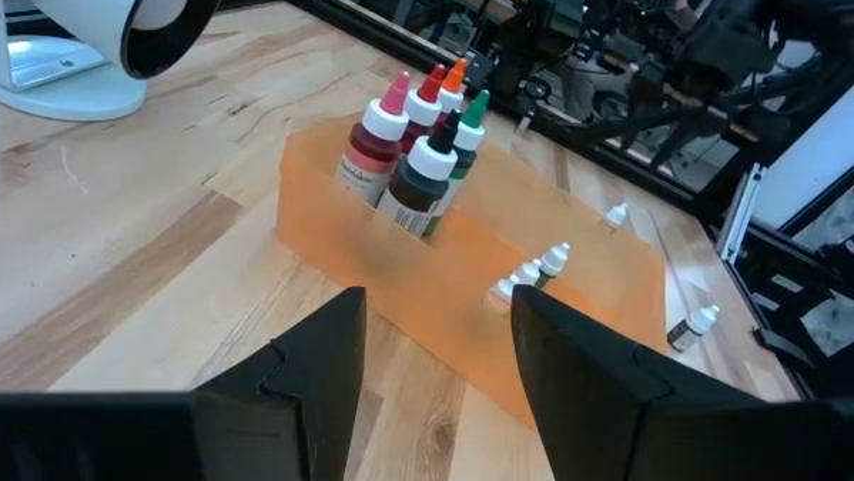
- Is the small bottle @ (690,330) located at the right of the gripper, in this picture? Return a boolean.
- true
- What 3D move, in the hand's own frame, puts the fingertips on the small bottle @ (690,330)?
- right: 0.243 m, down: 0.166 m and forward: 0.252 m
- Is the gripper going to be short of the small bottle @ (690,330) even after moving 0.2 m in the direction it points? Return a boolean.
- true
